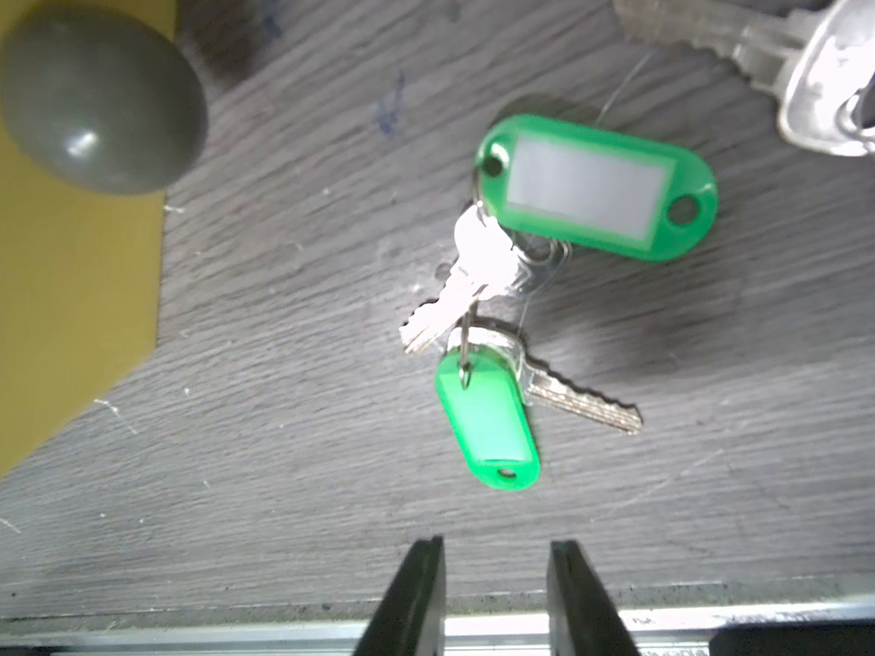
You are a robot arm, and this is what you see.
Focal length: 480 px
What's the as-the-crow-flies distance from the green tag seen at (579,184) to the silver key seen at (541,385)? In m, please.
0.052 metres
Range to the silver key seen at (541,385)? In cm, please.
12.3 centimetres
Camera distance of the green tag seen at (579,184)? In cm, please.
9.5 centimetres
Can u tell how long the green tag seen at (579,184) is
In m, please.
0.048 metres
